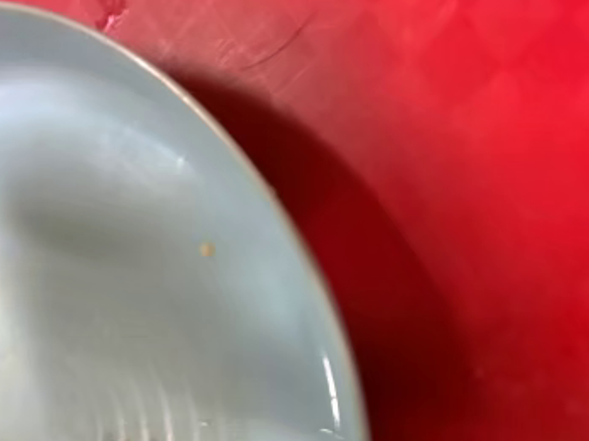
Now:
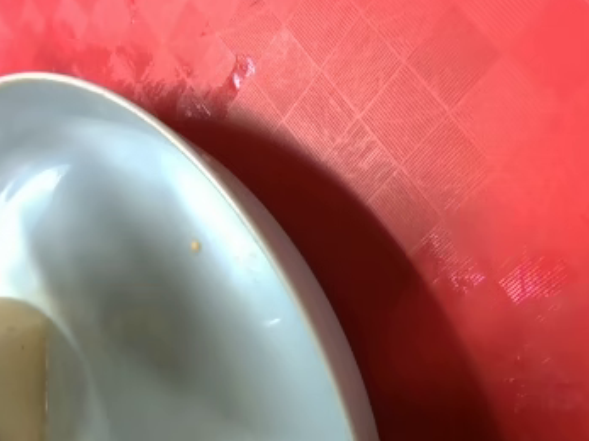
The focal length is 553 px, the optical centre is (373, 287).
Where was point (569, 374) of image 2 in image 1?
out of view
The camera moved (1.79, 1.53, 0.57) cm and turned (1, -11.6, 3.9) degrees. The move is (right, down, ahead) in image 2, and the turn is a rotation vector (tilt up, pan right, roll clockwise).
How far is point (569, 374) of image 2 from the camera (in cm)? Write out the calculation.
Same point in image 1: out of view, so can't triangulate
Estimated depth ~ 8.8 cm
